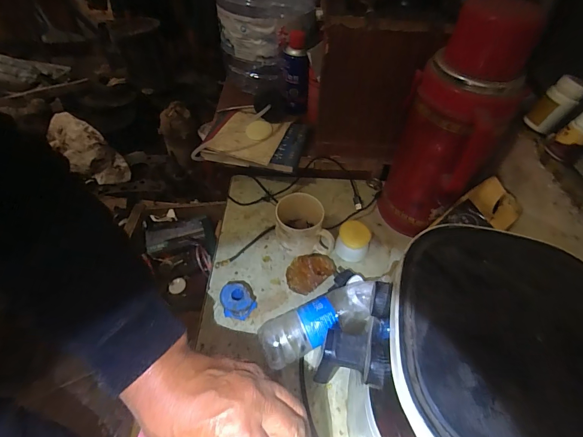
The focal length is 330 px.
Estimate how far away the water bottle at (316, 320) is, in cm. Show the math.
Edge pixels: (260, 345), (375, 287)
Actual size ≈ 19.5 cm
Size in the image = √((375 - 260)² + (345 - 287)²) = 129 px
Distance from the camera = focal length × actual size / size in the image = 330 × 19.5 / 129 = 49.9 cm
